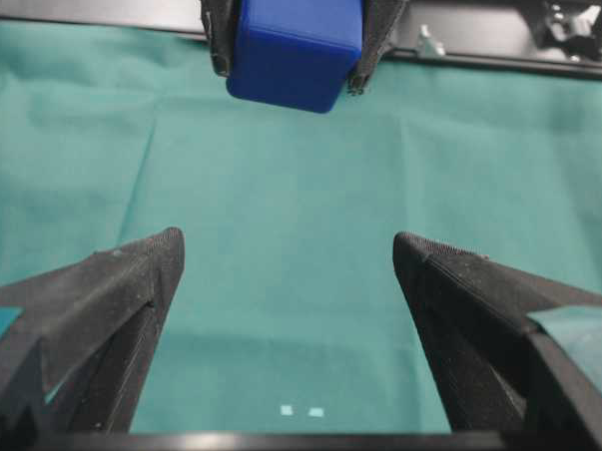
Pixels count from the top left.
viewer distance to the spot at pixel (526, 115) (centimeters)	64.5
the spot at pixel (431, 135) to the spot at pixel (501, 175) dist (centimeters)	7.6
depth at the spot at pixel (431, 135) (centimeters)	61.6
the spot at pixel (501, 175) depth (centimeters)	59.0
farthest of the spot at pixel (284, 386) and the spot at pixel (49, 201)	spot at pixel (49, 201)
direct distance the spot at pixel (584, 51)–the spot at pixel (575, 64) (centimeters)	4.7
